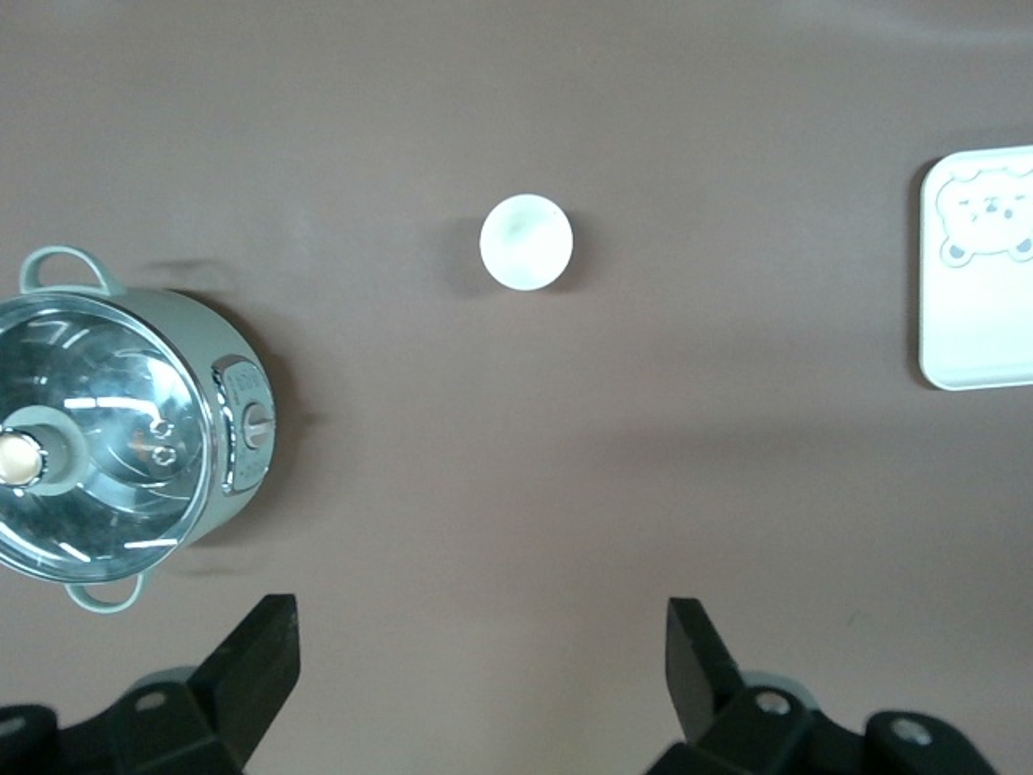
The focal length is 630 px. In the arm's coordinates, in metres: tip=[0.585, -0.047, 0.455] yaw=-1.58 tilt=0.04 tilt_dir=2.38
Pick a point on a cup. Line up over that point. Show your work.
Cup: pixel (526, 242)
Where the gripper would land: (523, 403)
Error right in the image ≈ 0.007 m
Error up in the image ≈ 0.150 m
Image right, in the arm's axes = (cos(yaw), sin(yaw)) = (cos(-1.58), sin(-1.58)) = (-0.009, -1.000)
Image up, in the arm's axes = (-sin(yaw), cos(yaw)) = (1.000, -0.009)
Move = error right × image right + error up × image up = 0.007 × (-0.009, -1.000) + 0.150 × (1.000, -0.009) = (0.150, -0.008) m
Target = tip + move = (0.585, -0.047) + (0.150, -0.008) = (0.735, -0.055) m
Distance to move = √(0.150² + (-0.008)²) = 0.150 m
Lined up before the move (within 0.02 m)? 0.150 ≥ 0.02, so no
